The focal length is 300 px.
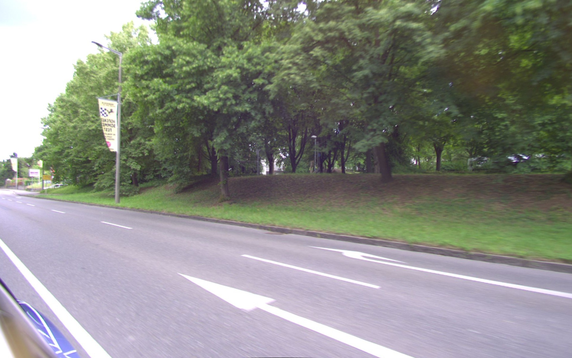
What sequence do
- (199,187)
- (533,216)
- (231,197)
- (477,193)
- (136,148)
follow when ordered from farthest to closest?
1. (136,148)
2. (199,187)
3. (231,197)
4. (477,193)
5. (533,216)

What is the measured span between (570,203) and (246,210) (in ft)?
38.3

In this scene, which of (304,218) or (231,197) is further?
(231,197)

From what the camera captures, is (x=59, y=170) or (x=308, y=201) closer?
(x=308, y=201)

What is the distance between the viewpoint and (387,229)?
8.46m

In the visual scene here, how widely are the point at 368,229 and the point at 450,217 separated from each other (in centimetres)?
340

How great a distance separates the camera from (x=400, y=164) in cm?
3530

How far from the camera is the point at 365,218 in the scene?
11.0 metres

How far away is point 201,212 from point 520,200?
12.5m

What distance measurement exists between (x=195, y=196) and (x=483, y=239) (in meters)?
18.0

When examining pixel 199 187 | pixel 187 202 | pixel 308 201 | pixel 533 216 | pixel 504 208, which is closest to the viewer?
pixel 533 216

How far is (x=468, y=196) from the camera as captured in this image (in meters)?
11.0

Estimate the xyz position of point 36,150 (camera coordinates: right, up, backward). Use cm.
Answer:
(-3781, 408, -4590)

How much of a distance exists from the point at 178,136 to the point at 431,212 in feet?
49.7

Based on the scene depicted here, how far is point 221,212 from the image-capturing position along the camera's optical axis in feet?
46.1

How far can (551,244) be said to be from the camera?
614 centimetres

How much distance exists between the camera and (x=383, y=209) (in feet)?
38.2

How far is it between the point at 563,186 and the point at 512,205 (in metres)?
1.73

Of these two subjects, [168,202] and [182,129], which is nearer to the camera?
[182,129]

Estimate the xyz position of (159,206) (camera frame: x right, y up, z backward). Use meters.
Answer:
(-7.67, -1.73, -18.70)

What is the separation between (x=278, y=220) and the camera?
11199 mm

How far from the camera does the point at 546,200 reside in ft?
30.6

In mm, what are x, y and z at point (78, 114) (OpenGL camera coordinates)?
(-17461, 5315, -25577)
